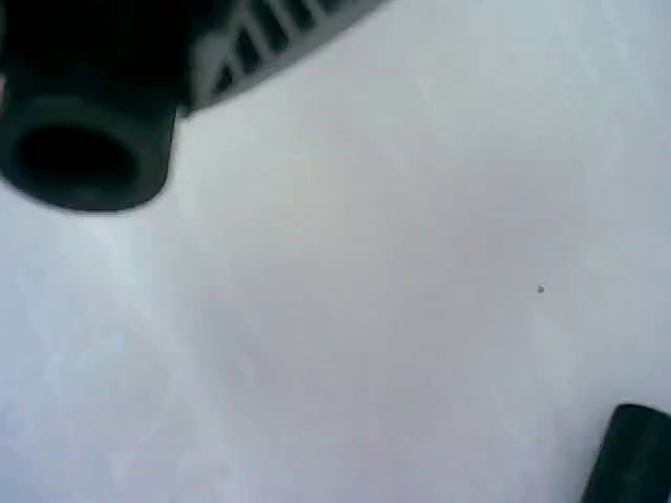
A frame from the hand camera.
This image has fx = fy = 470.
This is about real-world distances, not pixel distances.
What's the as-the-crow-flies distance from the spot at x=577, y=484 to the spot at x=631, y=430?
Approx. 1.6 in
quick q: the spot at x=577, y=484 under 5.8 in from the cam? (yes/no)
No
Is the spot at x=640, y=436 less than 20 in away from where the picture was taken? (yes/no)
Yes
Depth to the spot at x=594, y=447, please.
Approx. 8.8 in
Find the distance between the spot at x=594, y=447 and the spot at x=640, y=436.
Approx. 1.0 in
